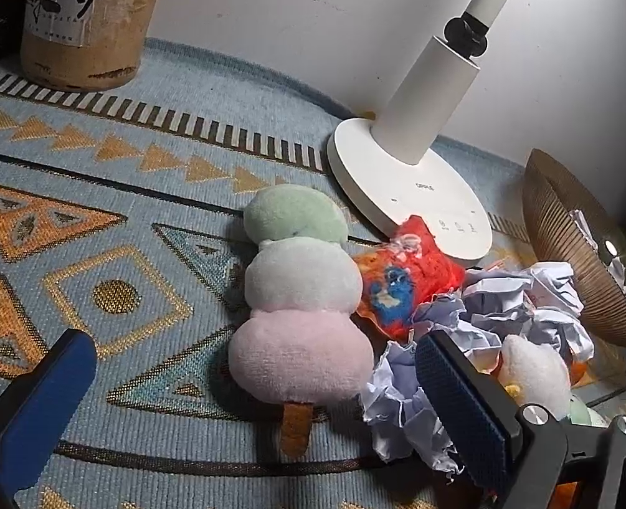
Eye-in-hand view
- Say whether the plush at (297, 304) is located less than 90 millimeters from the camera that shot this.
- No
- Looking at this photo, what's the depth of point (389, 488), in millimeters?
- 141 millimeters
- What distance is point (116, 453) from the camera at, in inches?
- 4.1 inches
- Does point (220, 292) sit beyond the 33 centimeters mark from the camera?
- No
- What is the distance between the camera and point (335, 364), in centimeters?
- 13.3 centimeters
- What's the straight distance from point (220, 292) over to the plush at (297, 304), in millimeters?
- 39 millimeters
